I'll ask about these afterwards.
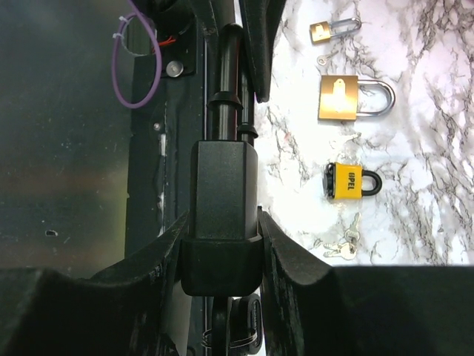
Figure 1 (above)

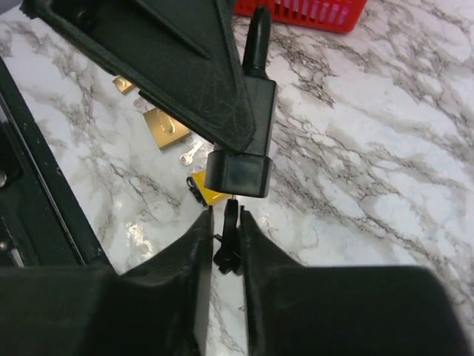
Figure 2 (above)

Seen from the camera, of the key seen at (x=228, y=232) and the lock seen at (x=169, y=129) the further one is the lock.
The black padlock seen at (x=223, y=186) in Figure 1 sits 90 millimetres from the camera.
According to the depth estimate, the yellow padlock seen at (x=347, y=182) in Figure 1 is 366 millimetres from the camera.
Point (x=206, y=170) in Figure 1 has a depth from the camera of 90 millimetres.
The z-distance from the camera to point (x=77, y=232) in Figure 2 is 396 millimetres.
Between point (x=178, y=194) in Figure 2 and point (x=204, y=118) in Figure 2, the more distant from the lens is point (x=178, y=194) in Figure 2.
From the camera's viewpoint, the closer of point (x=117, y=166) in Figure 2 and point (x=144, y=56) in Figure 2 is point (x=144, y=56) in Figure 2.
